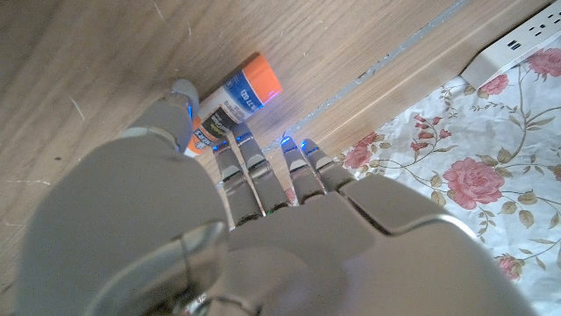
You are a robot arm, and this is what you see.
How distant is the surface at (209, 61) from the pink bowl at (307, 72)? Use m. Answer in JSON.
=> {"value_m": null}
